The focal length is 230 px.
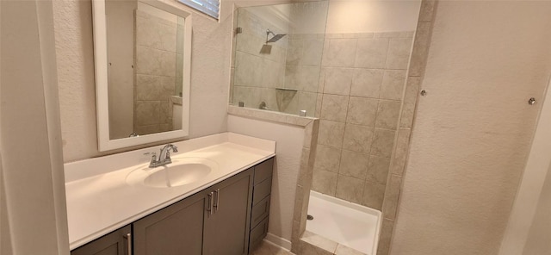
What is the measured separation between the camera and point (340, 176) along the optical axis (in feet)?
8.60

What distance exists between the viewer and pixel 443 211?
134cm

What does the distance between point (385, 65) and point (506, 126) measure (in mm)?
1249

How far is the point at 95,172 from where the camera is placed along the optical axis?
1.17 metres

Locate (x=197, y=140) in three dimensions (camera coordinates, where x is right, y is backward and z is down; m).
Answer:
(-0.60, -1.75, 0.10)

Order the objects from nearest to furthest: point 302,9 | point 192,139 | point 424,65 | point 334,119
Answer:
point 424,65 → point 192,139 → point 302,9 → point 334,119

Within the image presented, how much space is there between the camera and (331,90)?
2.52 metres

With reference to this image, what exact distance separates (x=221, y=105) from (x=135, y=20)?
86 centimetres

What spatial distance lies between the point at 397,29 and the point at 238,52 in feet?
5.05

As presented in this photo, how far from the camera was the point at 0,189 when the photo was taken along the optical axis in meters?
0.27

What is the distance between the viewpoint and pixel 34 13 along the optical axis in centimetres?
29

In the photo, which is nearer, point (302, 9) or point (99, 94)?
point (99, 94)

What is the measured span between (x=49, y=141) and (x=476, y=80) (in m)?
1.65

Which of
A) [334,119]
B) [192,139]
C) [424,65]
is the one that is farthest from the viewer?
[334,119]

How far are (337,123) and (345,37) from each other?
3.05ft

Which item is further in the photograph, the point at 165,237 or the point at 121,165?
the point at 121,165

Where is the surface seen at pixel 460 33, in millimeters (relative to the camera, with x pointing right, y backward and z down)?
(970, -1188, -495)

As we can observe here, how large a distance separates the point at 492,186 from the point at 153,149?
198cm

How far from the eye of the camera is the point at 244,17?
197 cm

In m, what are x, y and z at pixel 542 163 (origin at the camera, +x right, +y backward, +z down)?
(1.29, -1.09, 0.17)

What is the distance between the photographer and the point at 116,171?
1.26m

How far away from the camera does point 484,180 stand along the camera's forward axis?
1233mm

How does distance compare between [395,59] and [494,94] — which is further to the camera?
[395,59]
